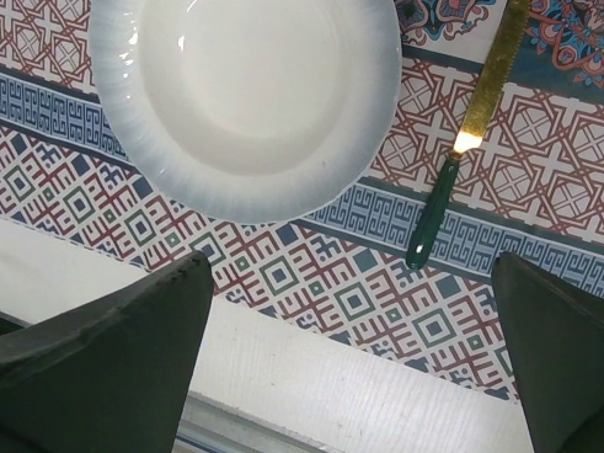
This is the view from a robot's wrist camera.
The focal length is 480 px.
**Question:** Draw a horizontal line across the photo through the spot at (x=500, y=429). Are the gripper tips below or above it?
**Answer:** above

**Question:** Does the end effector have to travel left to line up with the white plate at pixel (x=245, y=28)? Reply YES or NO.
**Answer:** YES

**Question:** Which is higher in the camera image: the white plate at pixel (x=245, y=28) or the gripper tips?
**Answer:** the white plate at pixel (x=245, y=28)

